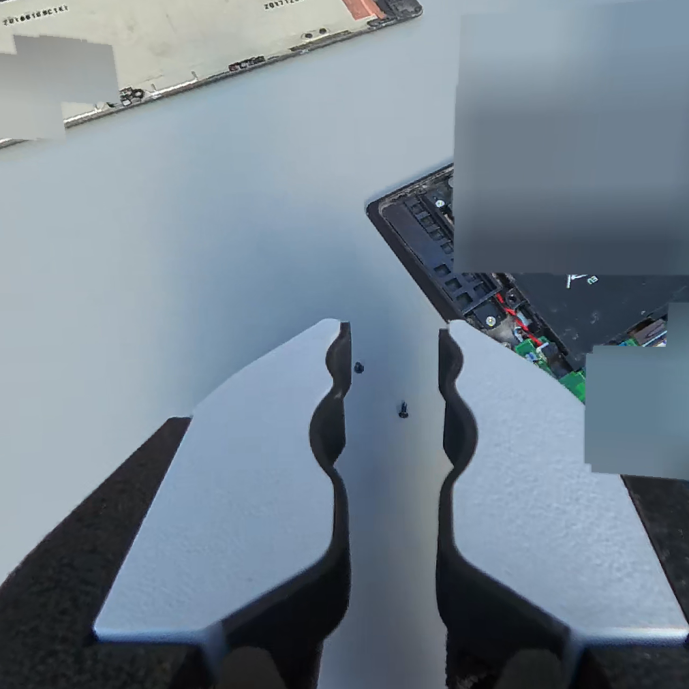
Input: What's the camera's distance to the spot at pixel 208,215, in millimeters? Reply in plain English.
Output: 257 mm.
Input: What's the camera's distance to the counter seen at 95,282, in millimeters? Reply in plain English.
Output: 245 mm.
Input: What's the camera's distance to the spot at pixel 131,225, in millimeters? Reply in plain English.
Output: 256 mm.
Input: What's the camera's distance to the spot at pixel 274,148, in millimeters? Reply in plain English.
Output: 271 mm.
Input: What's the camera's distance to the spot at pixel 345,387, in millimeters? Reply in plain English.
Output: 125 mm.
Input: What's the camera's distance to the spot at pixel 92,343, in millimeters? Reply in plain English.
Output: 232 mm.
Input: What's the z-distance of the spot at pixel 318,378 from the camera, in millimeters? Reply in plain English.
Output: Estimated at 104 mm.
